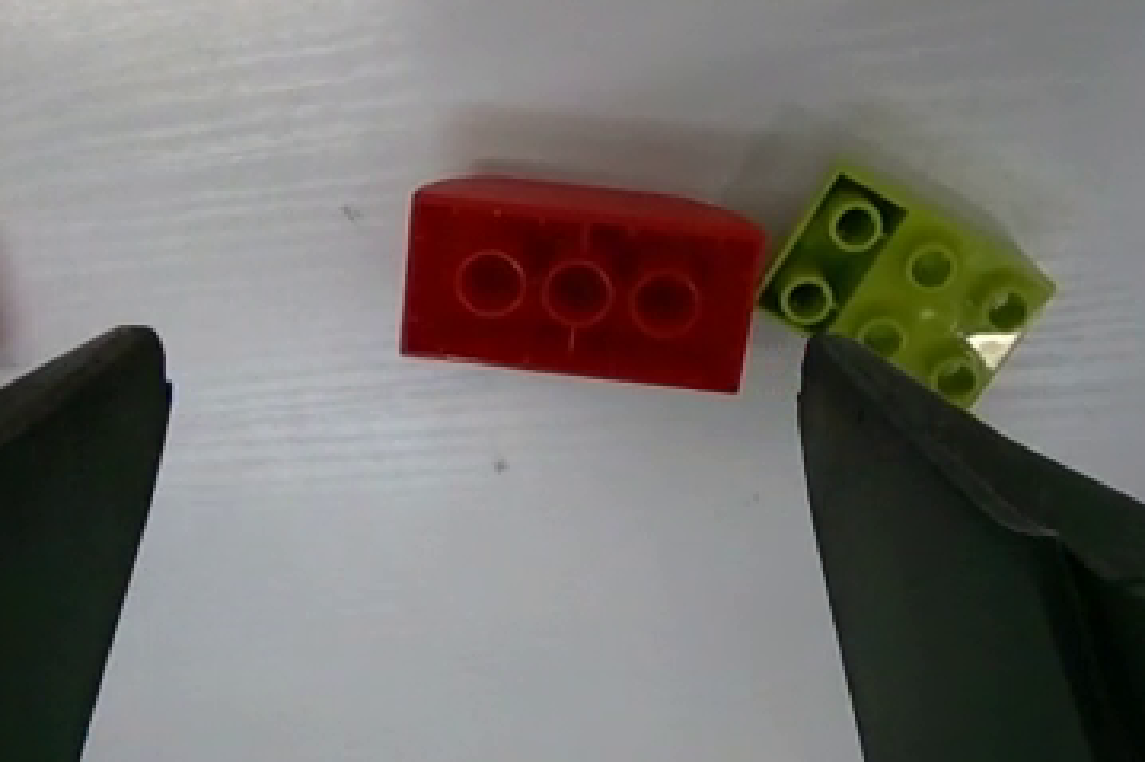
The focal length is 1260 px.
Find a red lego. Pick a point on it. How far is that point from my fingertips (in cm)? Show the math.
Where the fingertips would meet: at (476, 362), depth ≈ 14.9 cm
Red lego: at (531, 275), depth ≈ 23.0 cm
Forward = object depth − fingertip depth = 23.0 − 14.9 = 8.1 cm
Right of the fingertips ≈ 0.7 cm
Down from the fingertips ≈ -0.5 cm
Total distance = √(forward² + right² + down²) = √(8.1² + 0.7² + (-0.5)²) = 8.1 cm
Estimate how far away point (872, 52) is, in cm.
23.4
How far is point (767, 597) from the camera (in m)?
0.27
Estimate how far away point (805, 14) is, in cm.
23.3
